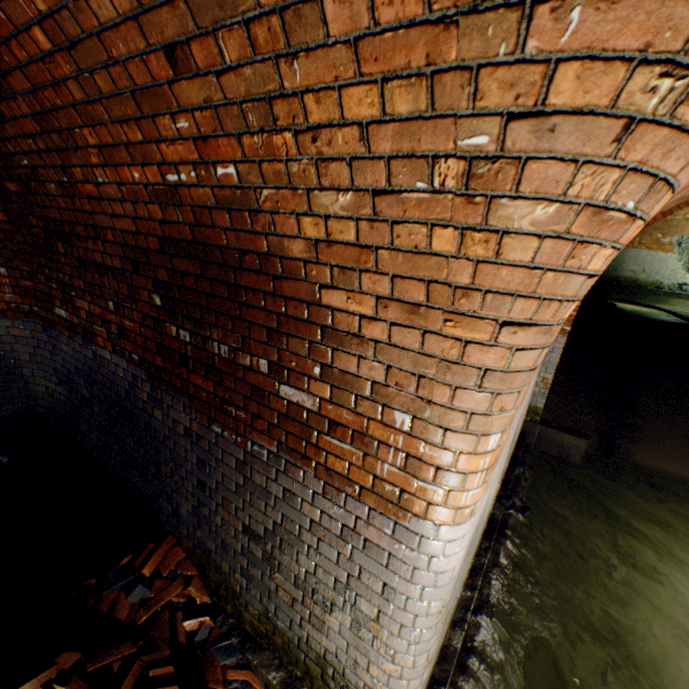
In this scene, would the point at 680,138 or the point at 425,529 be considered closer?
the point at 680,138

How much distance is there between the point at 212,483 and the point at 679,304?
1804 cm

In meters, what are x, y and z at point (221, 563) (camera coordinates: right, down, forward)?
(-0.91, 1.61, 2.54)

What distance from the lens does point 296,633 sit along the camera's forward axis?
2172 mm

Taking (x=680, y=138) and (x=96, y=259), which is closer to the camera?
(x=680, y=138)

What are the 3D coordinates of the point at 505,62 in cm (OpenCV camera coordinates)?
(35, -61, 74)

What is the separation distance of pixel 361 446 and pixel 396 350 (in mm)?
526

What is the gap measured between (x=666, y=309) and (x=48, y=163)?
1698cm

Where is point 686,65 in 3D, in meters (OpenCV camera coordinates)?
(0.67, -0.55, 0.68)

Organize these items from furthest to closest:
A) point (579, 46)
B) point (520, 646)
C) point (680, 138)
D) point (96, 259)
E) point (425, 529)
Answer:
point (520, 646)
point (96, 259)
point (425, 529)
point (680, 138)
point (579, 46)

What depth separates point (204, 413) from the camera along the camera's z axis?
2.29 metres

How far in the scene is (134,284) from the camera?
7.84 feet

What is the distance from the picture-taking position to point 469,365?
3.97ft

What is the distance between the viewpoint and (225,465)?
7.45 ft

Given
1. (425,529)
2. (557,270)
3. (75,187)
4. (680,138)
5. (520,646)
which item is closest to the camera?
(680,138)

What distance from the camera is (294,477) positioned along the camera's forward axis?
1.91 metres

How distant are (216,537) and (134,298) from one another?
1.82 m

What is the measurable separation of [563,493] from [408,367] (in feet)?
18.2

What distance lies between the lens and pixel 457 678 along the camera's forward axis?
8.40 ft

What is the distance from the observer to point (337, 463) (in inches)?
67.1

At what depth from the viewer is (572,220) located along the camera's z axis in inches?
35.8

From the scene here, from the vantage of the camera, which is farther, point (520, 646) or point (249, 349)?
point (520, 646)

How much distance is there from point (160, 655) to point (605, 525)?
554 centimetres
